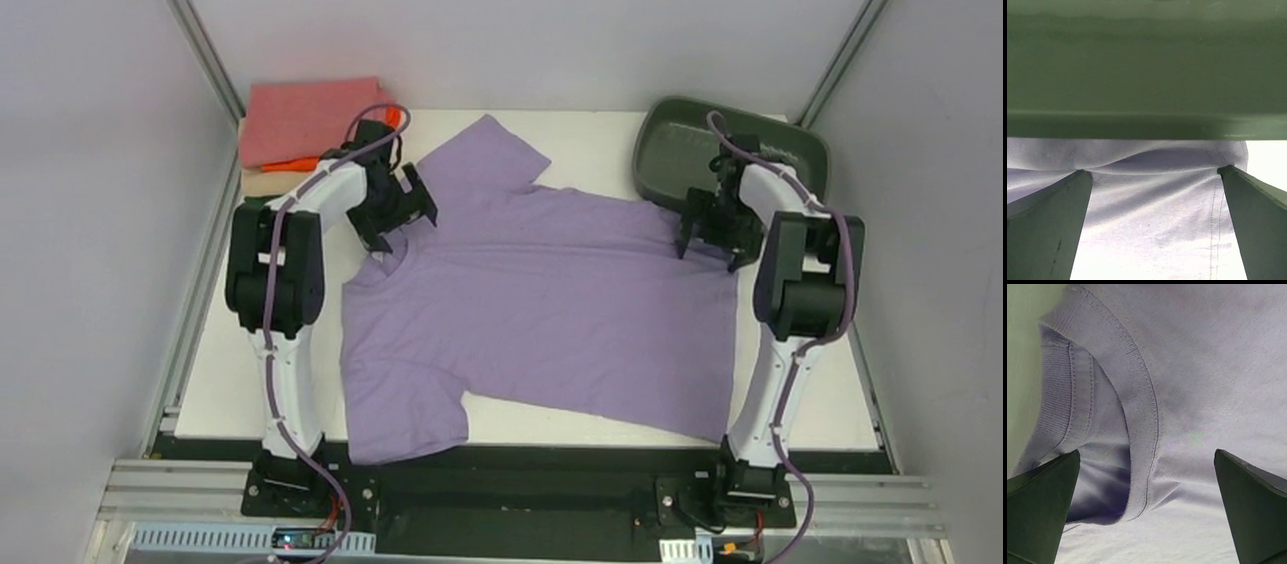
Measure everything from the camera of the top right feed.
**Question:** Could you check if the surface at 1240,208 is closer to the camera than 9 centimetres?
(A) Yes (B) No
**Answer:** (B)

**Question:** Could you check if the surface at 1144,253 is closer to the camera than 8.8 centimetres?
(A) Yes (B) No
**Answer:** (B)

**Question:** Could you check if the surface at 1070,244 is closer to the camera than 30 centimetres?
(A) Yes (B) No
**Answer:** (A)

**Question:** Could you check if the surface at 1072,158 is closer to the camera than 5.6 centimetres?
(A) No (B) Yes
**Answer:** (A)

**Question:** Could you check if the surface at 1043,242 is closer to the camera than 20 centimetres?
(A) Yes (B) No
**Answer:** (A)

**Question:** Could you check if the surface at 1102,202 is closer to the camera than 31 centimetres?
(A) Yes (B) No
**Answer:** (A)

